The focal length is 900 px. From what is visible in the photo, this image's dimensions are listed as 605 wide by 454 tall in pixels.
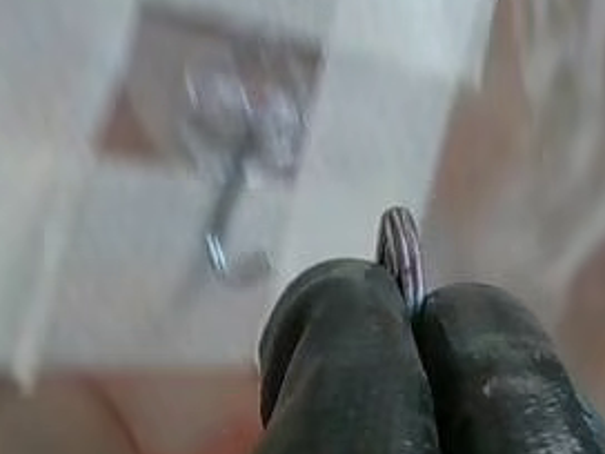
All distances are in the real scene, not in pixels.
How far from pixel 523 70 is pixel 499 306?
100mm

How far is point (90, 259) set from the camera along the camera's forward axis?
0.433 feet

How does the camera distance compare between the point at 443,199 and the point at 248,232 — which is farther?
the point at 443,199

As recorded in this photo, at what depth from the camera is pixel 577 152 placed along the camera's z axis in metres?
0.197

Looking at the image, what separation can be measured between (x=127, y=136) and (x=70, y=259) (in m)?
0.020

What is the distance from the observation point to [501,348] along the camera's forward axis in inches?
2.96

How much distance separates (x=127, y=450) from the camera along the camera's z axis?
5.90 inches

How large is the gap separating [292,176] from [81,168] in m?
0.037

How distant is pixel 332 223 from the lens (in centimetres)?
15.8

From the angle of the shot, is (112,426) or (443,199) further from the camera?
(443,199)

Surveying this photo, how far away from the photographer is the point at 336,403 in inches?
2.53

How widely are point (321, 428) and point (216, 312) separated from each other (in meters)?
0.089

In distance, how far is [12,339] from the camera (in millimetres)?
129

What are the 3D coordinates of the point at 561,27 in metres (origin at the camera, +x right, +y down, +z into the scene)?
(0.051, -0.039, 0.178)

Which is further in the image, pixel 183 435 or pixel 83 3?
pixel 183 435

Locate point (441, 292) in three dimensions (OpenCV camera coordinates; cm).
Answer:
(1.5, 0.7, 10.0)

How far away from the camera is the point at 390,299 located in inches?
3.61
